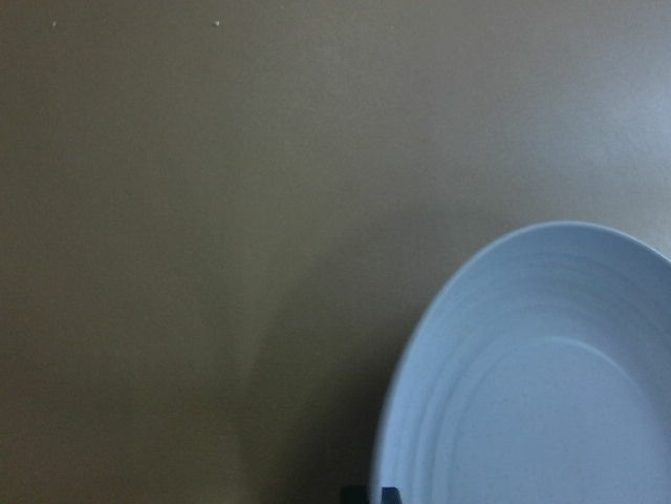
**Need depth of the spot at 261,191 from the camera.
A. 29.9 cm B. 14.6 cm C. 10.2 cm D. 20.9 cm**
D

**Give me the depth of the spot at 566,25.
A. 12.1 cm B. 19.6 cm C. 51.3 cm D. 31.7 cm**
D

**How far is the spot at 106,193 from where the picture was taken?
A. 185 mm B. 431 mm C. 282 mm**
A

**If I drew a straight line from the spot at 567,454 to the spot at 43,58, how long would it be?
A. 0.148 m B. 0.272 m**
B

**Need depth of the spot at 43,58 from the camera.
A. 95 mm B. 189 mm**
B

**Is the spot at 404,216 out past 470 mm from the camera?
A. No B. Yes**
A

